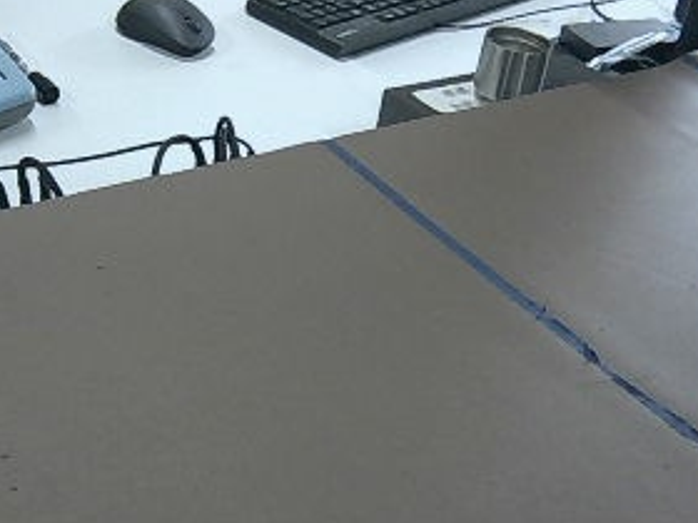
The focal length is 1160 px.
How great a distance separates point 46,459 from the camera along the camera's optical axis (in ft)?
1.73

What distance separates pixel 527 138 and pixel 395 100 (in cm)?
15.7

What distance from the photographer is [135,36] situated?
114.4 centimetres

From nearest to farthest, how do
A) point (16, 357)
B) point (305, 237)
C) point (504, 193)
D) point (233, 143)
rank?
point (16, 357) → point (305, 237) → point (504, 193) → point (233, 143)

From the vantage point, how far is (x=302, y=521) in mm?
521

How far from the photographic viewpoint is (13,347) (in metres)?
0.59

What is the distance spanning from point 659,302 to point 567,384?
0.12 metres

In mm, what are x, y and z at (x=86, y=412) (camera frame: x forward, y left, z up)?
(558, 128, -73)

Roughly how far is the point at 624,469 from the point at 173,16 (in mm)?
716

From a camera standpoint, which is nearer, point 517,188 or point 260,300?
point 260,300

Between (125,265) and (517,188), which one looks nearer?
(125,265)

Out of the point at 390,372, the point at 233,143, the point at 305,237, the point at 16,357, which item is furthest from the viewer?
the point at 233,143

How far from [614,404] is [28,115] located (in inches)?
22.86

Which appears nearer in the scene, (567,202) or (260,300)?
(260,300)

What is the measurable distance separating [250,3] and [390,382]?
0.72m

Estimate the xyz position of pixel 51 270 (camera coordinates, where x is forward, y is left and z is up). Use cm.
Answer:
(64.6, 16.8, -0.5)

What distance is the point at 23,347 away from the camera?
0.59 m

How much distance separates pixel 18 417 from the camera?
54.7 centimetres

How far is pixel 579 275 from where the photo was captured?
0.73 metres

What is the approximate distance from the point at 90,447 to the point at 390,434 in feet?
0.48

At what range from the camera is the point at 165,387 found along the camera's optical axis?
58.1 cm

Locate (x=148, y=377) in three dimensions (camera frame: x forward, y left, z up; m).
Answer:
(0.586, 0.102, -0.059)

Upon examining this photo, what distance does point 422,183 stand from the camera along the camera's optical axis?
2.619 feet
